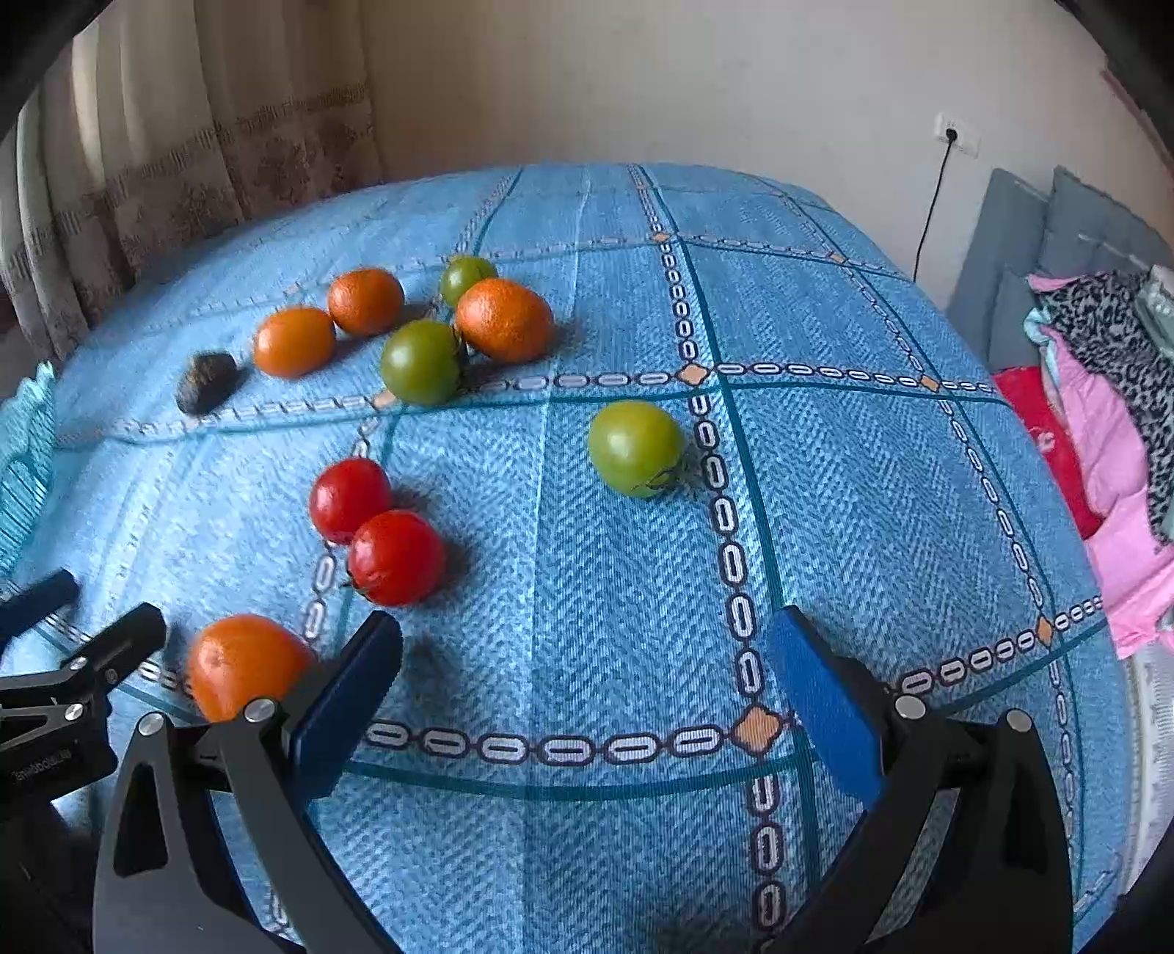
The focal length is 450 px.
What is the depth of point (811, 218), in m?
0.287
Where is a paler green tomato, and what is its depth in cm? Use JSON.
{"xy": [635, 448], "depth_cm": 12.3}
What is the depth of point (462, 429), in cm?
15.8
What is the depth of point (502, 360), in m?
0.172
